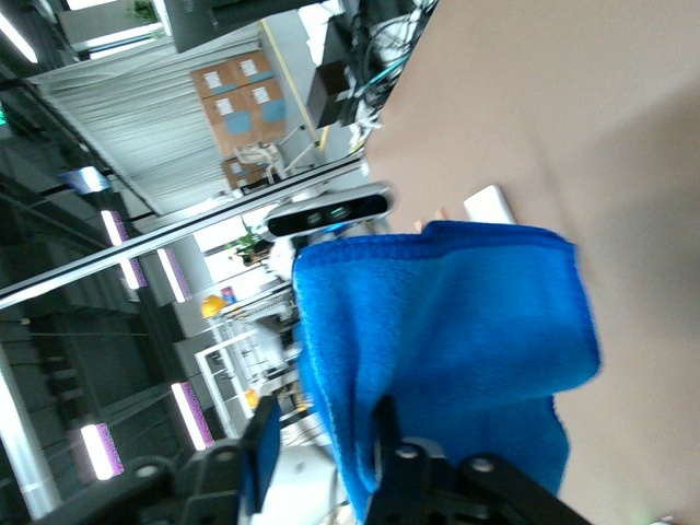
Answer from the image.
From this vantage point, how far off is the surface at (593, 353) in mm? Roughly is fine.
168 mm.
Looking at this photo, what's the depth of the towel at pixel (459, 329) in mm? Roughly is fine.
166 mm.
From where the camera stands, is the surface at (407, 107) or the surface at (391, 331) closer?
The surface at (391, 331).
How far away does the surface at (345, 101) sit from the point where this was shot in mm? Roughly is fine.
1182 mm.
